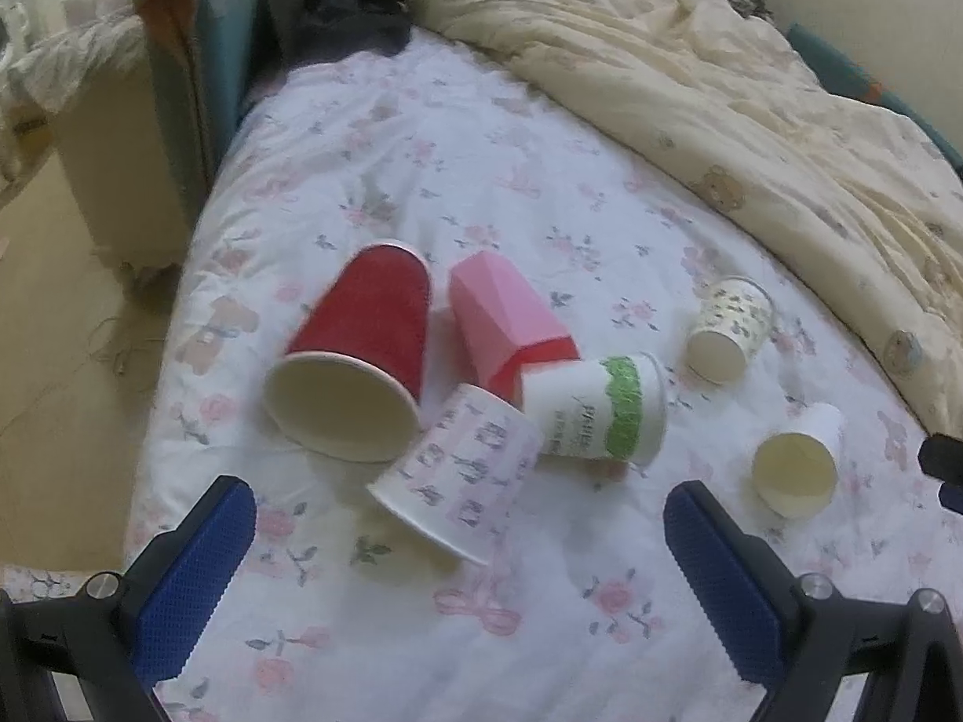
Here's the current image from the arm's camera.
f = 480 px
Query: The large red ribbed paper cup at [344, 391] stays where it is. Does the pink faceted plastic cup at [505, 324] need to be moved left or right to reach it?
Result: left
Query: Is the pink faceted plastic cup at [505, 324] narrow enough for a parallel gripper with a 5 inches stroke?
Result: yes
